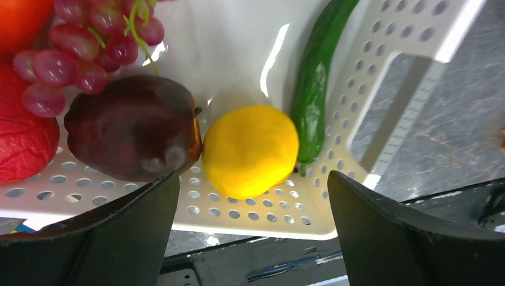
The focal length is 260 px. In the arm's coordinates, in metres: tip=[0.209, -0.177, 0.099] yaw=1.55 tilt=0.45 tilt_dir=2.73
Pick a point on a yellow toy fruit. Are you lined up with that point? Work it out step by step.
Yellow toy fruit: pixel (251, 143)
Where the gripper would land: (246, 154)
Gap right in the picture ≈ 0.005 m
Gap up in the picture ≈ 0.006 m
Picture right, in the arm's axes = (cos(yaw), sin(yaw)) = (cos(1.55), sin(1.55)) = (0.021, 1.000)
Picture up, in the arm's axes = (-sin(yaw), cos(yaw)) = (-1.000, 0.021)
Move = gap right × picture right + gap up × picture up = 0.005 × (0.021, 1.000) + 0.006 × (-1.000, 0.021) = (-0.006, 0.005) m
New position = tip + move = (0.209, -0.177) + (-0.006, 0.005) = (0.203, -0.172) m
Length of the move = √((-0.006)² + 0.005²) = 0.008 m
Lined up (within 0.02 m)? 0.008 < 0.02, so yes
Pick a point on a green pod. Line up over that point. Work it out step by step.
Green pod: pixel (309, 96)
Where the gripper would land: (246, 154)
Gap right in the picture ≈ 0.054 m
Gap up in the picture ≈ 0.026 m
Picture right, in the arm's axes = (cos(yaw), sin(yaw)) = (cos(1.55), sin(1.55)) = (0.021, 1.000)
Picture up, in the arm's axes = (-sin(yaw), cos(yaw)) = (-1.000, 0.021)
Move = gap right × picture right + gap up × picture up = 0.054 × (0.021, 1.000) + 0.026 × (-1.000, 0.021) = (-0.025, 0.055) m
New position = tip + move = (0.209, -0.177) + (-0.025, 0.055) = (0.184, -0.122) m
Length of the move = √((-0.025)² + 0.055²) = 0.060 m
Lined up before moving (within 0.02 m)? 0.060 ≥ 0.02, so no
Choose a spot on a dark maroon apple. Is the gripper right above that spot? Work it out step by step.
Dark maroon apple: pixel (132, 127)
Where the gripper would land: (246, 154)
Gap right in the picture ≈ -0.066 m
Gap up in the picture ≈ 0.027 m
Picture right, in the arm's axes = (cos(yaw), sin(yaw)) = (cos(1.55), sin(1.55)) = (0.021, 1.000)
Picture up, in the arm's axes = (-sin(yaw), cos(yaw)) = (-1.000, 0.021)
Move = gap right × picture right + gap up × picture up = -0.066 × (0.021, 1.000) + 0.027 × (-1.000, 0.021) = (-0.028, -0.065) m
New position = tip + move = (0.209, -0.177) + (-0.028, -0.065) = (0.181, -0.242) m
Length of the move = √((-0.028)² + (-0.065)²) = 0.071 m
Lined up (within 0.02 m)? 0.071 ≥ 0.02, so no
